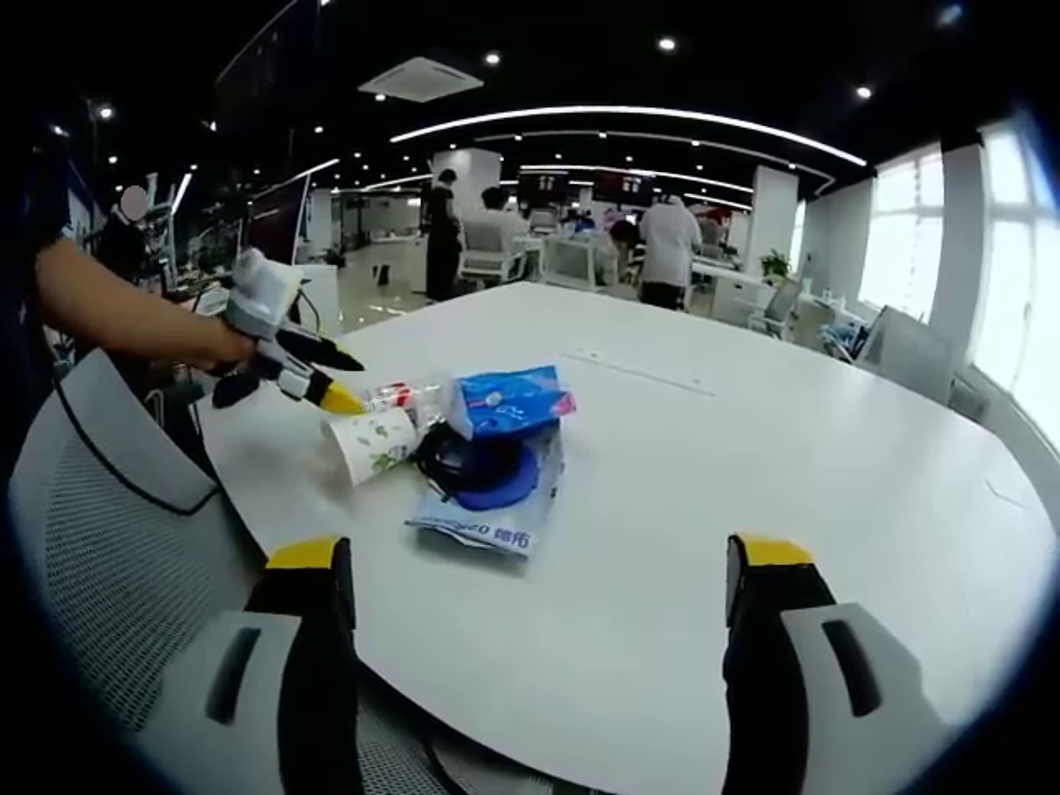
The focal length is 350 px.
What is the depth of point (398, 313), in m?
3.493
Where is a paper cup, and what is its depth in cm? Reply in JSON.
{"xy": [373, 443], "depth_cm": 29.3}
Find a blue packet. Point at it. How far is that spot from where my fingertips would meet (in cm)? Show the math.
Where the fingertips would meet: at (566, 534), depth ≈ 12.8 cm
Blue packet: at (494, 404), depth ≈ 35.3 cm
Forward = object depth - fingertip depth = 35.3 - 12.8 = 22.5 cm
Right of the fingertips ≈ -5.5 cm
Down from the fingertips ≈ -4.2 cm
Total distance = sqrt(forward^2 + right^2 + down^2) = sqrt(22.5^2 + (-5.5)^2 + (-4.2)^2) = 23.5 cm
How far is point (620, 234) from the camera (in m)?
2.378
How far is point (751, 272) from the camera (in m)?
4.604
